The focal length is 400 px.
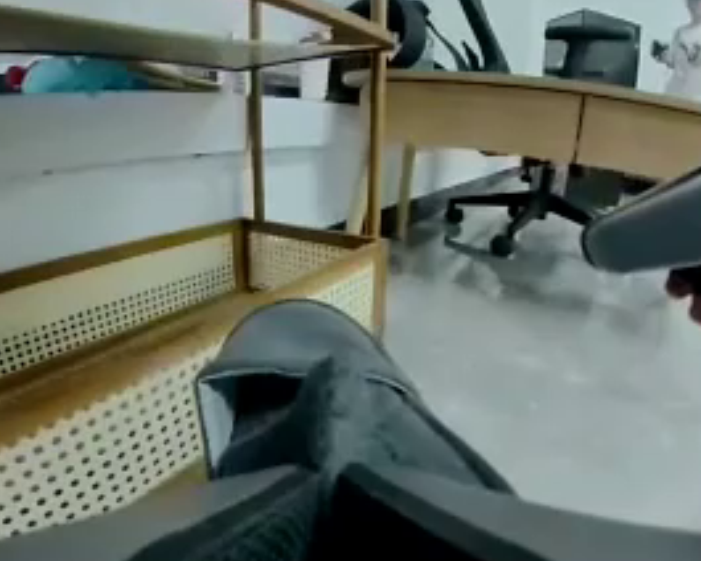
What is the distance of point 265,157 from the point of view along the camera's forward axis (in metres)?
0.712

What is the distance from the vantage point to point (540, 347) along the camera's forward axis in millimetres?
670

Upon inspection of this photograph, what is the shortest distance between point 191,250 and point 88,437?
0.416 metres

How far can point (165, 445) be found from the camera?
11.30 inches

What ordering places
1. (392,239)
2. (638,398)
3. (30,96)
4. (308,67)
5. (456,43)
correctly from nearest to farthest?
(30,96)
(638,398)
(308,67)
(392,239)
(456,43)

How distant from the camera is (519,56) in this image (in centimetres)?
268.2

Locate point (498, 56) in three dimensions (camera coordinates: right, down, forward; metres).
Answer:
(0.467, -0.687, 1.096)

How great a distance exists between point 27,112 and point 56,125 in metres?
0.038

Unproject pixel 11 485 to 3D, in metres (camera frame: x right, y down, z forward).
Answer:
(-0.206, 0.130, 0.183)

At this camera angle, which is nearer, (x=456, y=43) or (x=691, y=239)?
(x=691, y=239)

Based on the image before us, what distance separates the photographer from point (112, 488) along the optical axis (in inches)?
9.77

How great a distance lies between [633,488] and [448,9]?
2.043 meters

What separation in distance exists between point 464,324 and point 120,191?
2.048ft

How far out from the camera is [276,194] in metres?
0.762

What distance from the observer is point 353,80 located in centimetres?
75.3

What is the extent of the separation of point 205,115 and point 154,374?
43.5 centimetres

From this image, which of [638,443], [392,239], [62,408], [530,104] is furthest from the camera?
[392,239]

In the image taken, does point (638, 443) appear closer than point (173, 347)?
No

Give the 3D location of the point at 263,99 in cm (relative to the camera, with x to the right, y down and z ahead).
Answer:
(-15.1, -31.9, 64.7)

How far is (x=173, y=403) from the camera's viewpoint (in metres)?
0.287

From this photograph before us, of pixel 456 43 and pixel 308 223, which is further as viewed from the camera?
pixel 456 43

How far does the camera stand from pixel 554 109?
59.9 cm

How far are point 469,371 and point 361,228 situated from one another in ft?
1.313
